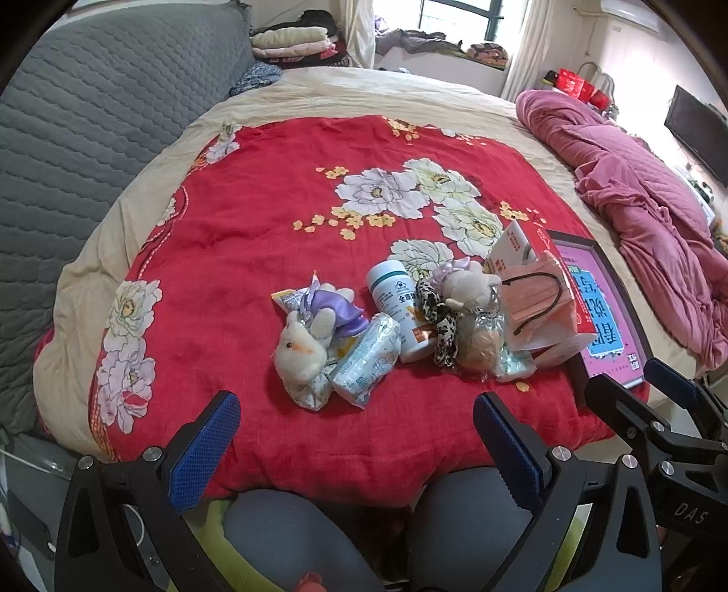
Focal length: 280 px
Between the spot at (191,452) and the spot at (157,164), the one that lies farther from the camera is the spot at (157,164).
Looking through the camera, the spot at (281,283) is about 32.6cm away.
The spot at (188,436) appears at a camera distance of 7.4cm.
